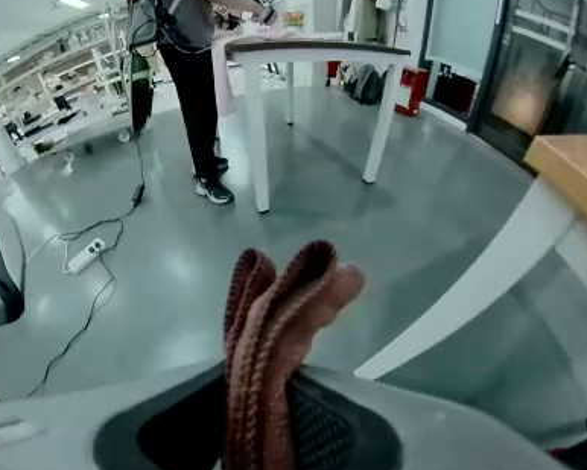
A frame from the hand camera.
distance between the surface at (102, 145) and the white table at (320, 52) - 2.471 meters
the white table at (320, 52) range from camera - 0.690 meters
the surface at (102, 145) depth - 1.894 meters
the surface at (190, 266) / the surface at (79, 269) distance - 0.619 meters
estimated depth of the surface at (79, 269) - 0.842 meters
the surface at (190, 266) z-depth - 0.919 meters
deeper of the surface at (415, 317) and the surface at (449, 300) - The surface at (415, 317)
